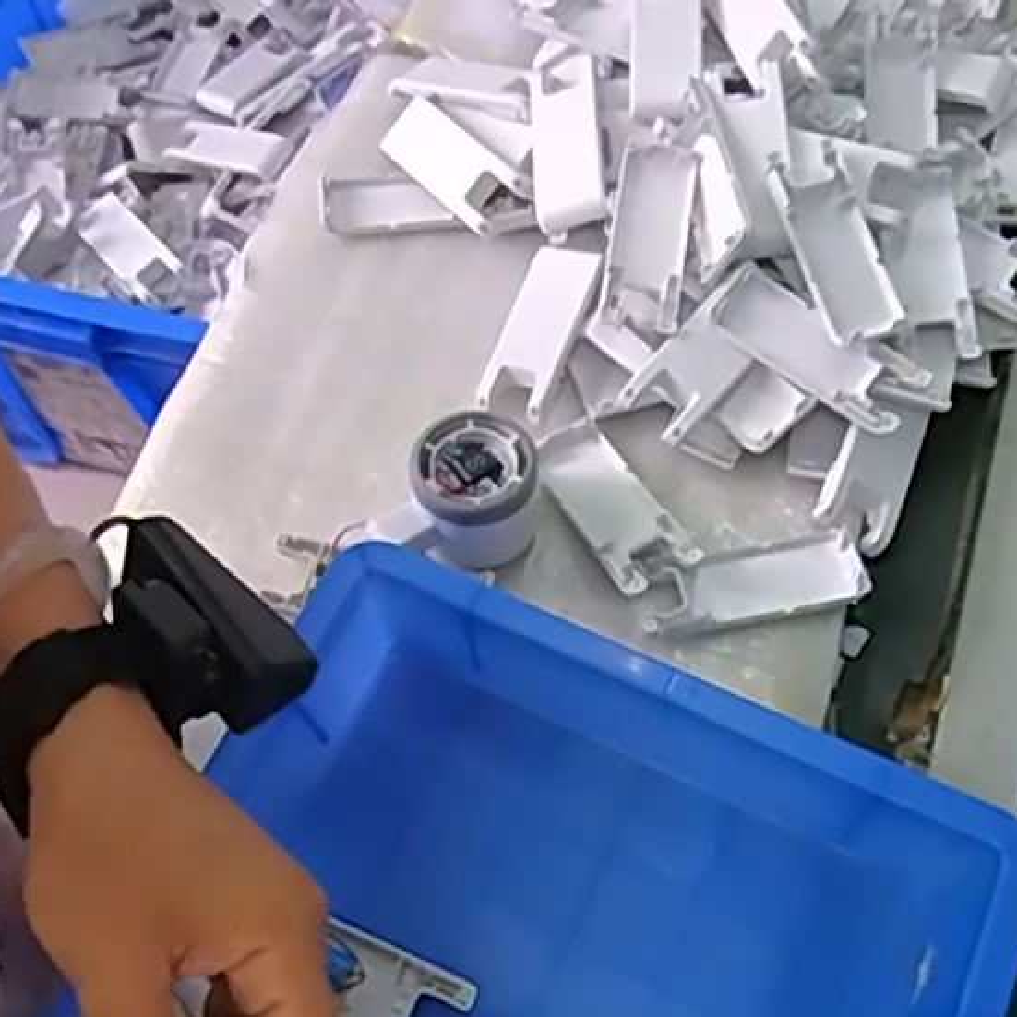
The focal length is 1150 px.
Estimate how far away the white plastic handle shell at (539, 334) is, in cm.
59.5
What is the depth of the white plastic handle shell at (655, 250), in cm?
57.3
